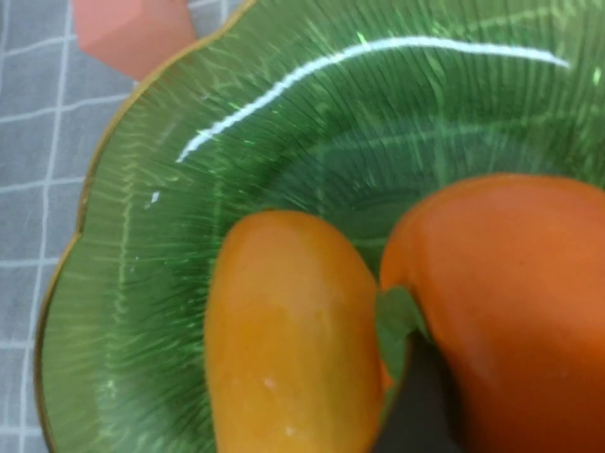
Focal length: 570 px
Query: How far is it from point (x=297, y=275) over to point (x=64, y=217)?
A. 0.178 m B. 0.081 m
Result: A
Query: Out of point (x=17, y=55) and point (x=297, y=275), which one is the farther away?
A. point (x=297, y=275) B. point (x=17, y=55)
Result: B
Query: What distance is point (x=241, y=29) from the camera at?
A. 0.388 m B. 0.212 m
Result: B
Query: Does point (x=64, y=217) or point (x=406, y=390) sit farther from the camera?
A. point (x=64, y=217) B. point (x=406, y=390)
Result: A
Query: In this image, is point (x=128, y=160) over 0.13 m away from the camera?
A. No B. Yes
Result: B
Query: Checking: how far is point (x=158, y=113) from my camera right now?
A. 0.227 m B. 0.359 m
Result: A
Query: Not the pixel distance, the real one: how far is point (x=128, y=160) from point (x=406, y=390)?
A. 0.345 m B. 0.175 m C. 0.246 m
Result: B
